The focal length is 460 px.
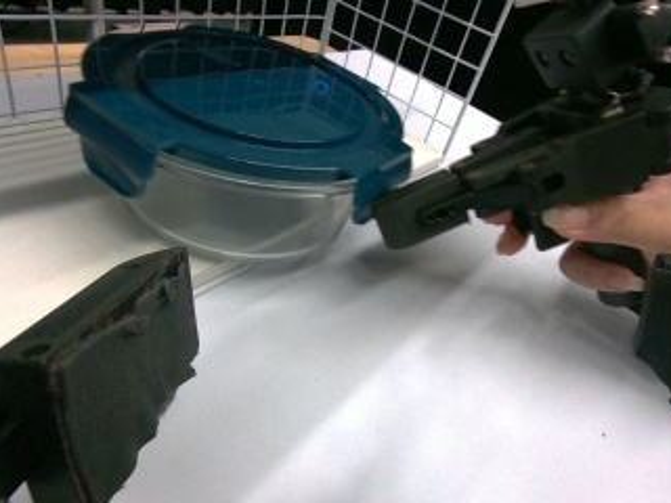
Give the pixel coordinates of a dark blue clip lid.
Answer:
(244, 103)

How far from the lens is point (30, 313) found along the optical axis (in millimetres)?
182

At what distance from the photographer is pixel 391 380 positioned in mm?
214

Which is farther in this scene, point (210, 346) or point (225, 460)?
point (210, 346)

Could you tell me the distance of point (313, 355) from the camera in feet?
0.706

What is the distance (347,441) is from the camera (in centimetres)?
18.6

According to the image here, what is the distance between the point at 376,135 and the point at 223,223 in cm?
8.9

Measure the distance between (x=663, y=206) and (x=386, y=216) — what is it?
0.122m

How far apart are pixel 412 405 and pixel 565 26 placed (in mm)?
176

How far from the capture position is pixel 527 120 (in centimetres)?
22.1

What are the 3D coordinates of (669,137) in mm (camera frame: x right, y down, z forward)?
(132, -45, 169)

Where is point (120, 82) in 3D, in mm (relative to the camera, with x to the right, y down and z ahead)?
(-97, -77, 215)

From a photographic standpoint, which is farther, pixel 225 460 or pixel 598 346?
pixel 598 346

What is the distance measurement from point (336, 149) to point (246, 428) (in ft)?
0.416

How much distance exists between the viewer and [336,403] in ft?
0.649

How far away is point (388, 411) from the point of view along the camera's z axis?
0.201 meters

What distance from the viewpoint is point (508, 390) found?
22.6cm

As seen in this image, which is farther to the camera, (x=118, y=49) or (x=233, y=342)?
(x=118, y=49)
